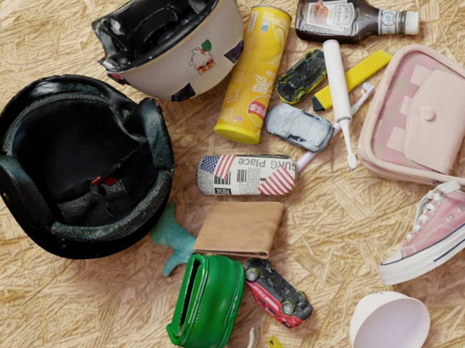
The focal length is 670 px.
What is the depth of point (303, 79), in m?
1.05
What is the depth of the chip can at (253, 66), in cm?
105.8
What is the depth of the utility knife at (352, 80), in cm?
105.9
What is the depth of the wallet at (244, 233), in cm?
99.0
